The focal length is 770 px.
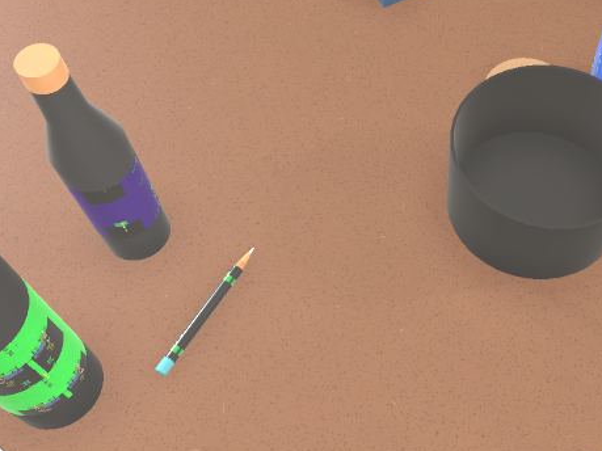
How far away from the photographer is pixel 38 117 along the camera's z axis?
825 mm

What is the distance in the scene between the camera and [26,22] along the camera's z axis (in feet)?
2.934

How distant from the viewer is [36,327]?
0.553m

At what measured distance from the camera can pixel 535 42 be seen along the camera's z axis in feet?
2.664

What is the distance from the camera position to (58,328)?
23.21 inches

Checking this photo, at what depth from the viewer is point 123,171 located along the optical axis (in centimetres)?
62.9

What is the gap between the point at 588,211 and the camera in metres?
0.697

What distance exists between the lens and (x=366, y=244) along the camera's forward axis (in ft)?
2.329

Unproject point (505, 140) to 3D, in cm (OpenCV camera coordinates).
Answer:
(20.2, -8.4, 74.7)

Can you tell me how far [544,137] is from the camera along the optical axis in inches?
29.32
